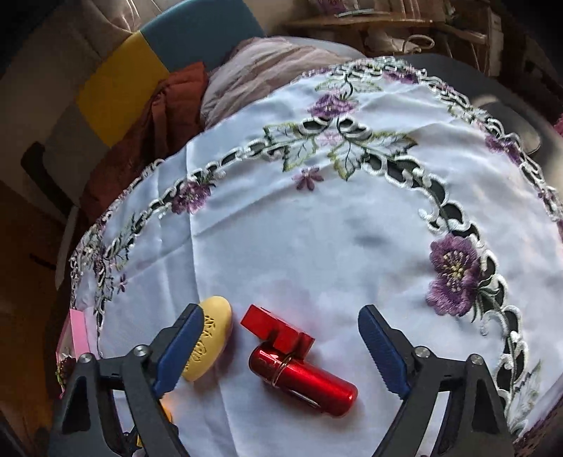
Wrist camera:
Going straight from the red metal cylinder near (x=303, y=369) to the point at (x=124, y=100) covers 93.6 cm.
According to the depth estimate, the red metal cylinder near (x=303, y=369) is 11.3 cm from the camera.
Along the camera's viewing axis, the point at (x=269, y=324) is 12.4 cm out.
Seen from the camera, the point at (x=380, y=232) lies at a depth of 15.2 cm.
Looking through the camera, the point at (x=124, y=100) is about 50.3 cm away.
